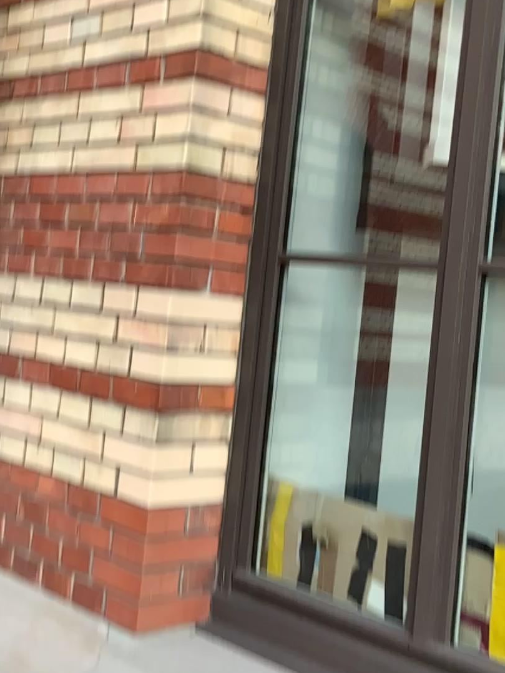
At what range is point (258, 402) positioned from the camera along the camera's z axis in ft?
8.03

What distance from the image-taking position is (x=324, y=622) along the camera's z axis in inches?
87.1

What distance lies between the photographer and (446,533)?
2102mm

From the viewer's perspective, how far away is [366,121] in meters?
2.63

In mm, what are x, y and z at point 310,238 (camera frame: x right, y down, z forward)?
(157, -265, 2700)

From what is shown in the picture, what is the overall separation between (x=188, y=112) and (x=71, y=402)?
787 millimetres

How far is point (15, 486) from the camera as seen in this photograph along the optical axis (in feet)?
8.73

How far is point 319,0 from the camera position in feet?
8.64

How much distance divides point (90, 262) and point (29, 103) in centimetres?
54

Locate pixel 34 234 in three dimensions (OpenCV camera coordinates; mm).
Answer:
(-589, -275, 2652)

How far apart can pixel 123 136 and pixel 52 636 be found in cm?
122

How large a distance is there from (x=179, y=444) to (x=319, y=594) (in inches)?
18.2

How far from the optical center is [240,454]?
2430 millimetres

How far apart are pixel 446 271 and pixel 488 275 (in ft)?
0.30

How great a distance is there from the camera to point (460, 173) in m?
2.05

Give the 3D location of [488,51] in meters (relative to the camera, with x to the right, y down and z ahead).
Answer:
(0.48, -0.58, 2.02)

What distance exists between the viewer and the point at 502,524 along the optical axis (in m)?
2.47
